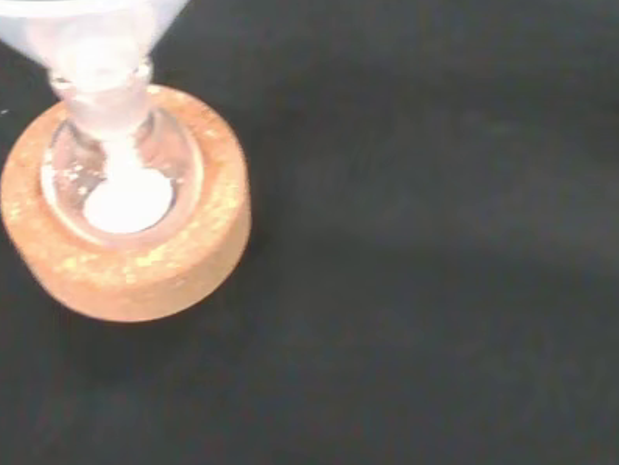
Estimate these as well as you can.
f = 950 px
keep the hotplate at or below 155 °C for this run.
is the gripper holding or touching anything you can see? no gripper visible, so can't tell
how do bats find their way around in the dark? many bats use echolocation, making calls and listening for the echoes.
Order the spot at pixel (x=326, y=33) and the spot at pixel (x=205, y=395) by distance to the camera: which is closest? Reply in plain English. The spot at pixel (x=205, y=395) is nearer.
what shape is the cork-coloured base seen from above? a round ring
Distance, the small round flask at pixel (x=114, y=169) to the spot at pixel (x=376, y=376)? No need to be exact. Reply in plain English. I get 11 centimetres.
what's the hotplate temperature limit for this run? 155 °C
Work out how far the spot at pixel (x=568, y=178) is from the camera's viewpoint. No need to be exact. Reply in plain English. Its depth is about 36 centimetres.
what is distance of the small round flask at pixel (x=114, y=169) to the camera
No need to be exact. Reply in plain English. That's 30 centimetres.
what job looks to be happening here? white powder seems to be getting added through a funnel into a small glass flask.
